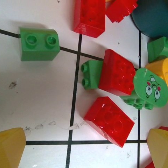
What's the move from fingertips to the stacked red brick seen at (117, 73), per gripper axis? Estimate: 1.3 inches to the right, 0.8 inches up and 2.5 inches forward.
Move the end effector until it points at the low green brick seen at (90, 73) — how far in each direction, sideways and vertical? 0.2 inches to the right and 0.7 inches up, then it's aligned.
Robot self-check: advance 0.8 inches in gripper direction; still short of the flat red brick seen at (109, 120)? Yes
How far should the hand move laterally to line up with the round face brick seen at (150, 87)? It comes to 3.0 inches to the right.
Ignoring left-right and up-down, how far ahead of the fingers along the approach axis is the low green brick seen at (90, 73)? Approx. 2.8 inches.
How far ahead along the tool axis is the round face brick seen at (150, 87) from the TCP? The round face brick seen at (150, 87) is 3.0 inches ahead.
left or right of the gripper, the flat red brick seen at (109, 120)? Easy: right.
